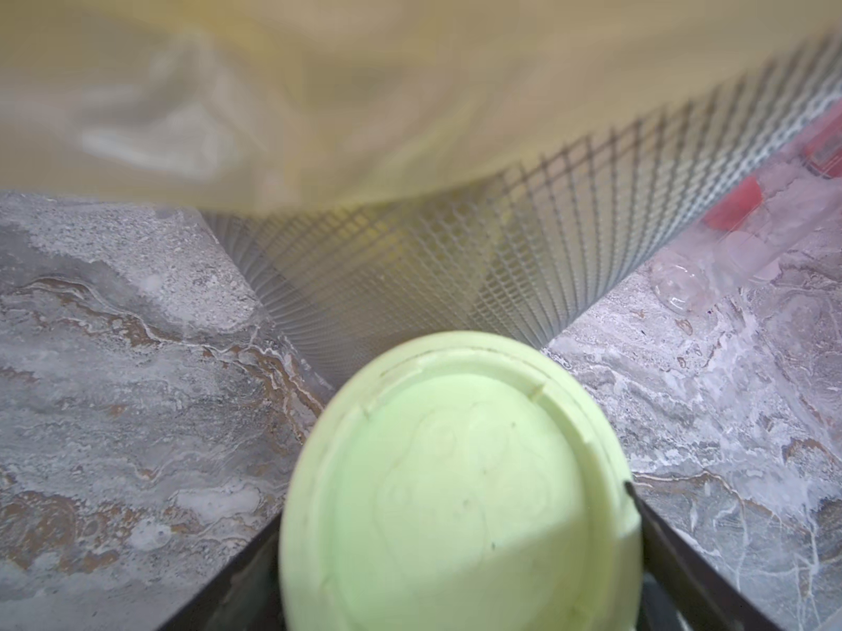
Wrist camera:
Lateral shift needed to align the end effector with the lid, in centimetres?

left 0.2cm

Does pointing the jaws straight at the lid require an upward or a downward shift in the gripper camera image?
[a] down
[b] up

b

